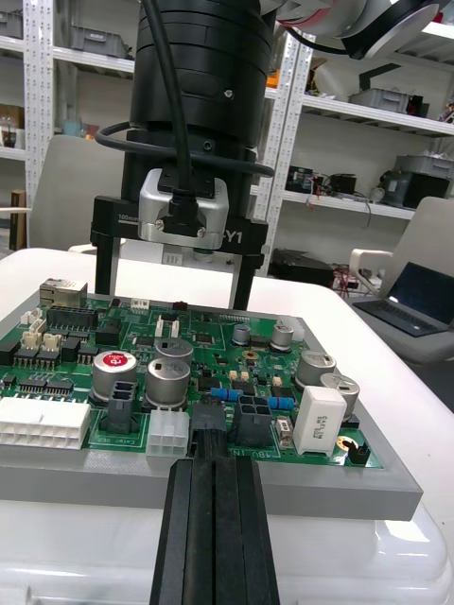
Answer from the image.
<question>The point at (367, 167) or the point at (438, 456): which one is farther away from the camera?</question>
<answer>The farther one is the point at (367, 167).</answer>
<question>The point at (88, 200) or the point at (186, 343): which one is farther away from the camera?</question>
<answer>The farther one is the point at (88, 200).</answer>
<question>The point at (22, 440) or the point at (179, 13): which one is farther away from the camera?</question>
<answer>The farther one is the point at (179, 13).</answer>
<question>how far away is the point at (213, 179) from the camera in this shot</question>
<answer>18.5 cm from the camera.</answer>
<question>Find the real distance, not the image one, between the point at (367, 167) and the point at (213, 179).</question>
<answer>It's about 286.1 cm.</answer>
